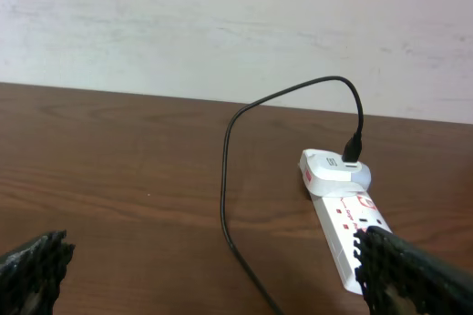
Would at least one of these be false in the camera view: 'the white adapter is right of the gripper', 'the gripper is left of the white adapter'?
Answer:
no
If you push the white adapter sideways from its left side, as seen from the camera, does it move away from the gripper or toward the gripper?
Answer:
away from the gripper
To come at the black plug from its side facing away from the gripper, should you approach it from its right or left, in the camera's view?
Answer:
right
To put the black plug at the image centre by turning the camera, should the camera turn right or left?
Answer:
right
